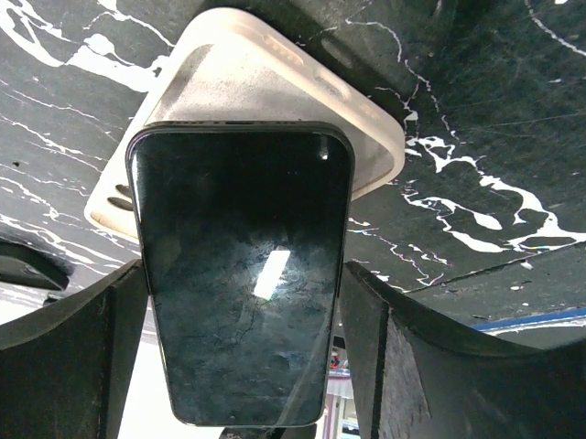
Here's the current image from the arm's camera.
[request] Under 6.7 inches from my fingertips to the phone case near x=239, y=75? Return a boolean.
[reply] true
